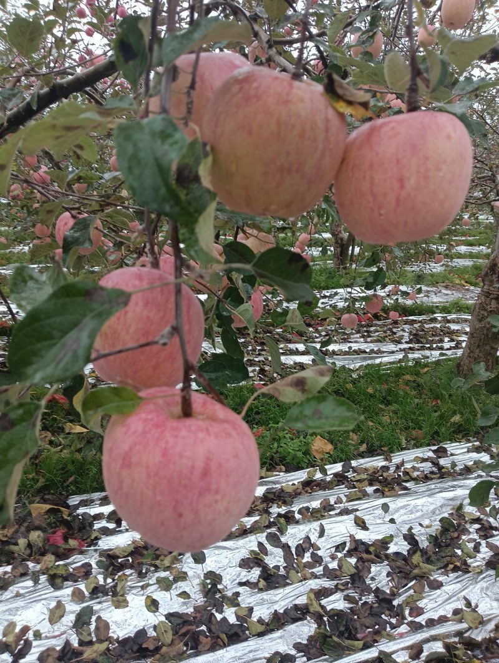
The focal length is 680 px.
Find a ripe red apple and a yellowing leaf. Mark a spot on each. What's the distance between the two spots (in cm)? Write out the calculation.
Ripe red apple: at (180, 469), depth ≈ 36.0 cm
Yellowing leaf: at (347, 97), depth ≈ 38.0 cm
Offset in the image plane ≈ 22.4 cm
Depth offset = 38.0 - 36.0 = 2.0 cm
Straight-line distance = sqrt(offset in the image plane^2 + depth offset^2) = sqrt(22.4^2 + 2.0^2) = 22.5 cm
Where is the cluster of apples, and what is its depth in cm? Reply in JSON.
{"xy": [320, 153], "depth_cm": 39.0}
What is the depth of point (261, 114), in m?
0.37
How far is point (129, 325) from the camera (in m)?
0.41
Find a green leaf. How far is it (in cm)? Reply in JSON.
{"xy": [62, 332], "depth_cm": 34.2}
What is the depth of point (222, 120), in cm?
37.9
